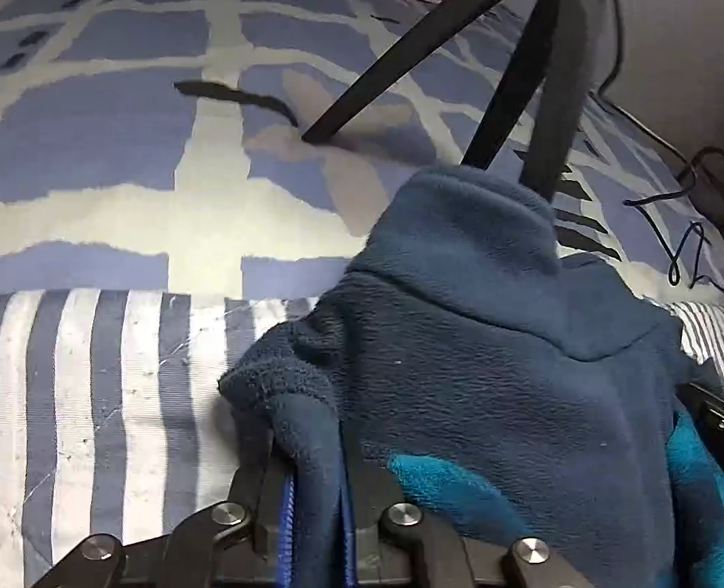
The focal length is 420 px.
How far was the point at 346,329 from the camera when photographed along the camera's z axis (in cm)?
12.5

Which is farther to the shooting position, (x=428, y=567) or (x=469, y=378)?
(x=469, y=378)

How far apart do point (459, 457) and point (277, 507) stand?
6.4 centimetres

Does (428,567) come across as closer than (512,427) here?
Yes

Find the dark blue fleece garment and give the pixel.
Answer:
(488, 333)

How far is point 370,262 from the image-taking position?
131 millimetres

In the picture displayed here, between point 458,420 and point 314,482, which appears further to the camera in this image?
point 458,420

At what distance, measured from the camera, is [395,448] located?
0.12 m

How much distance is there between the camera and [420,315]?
12.7 cm

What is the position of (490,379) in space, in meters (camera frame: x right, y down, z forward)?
(0.041, 0.026, 0.127)

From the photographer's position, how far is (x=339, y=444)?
96 mm

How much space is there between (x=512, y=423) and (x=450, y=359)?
3.1cm

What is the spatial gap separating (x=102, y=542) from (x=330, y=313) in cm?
9.0

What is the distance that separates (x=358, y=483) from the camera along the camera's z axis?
8.4cm

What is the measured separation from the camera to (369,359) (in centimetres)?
12.1

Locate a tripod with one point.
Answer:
(550, 75)

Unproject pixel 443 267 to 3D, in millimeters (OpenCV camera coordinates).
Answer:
(27, -9, 137)

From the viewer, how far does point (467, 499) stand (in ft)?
0.34

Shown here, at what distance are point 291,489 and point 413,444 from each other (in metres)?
0.04

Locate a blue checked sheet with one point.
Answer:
(94, 122)
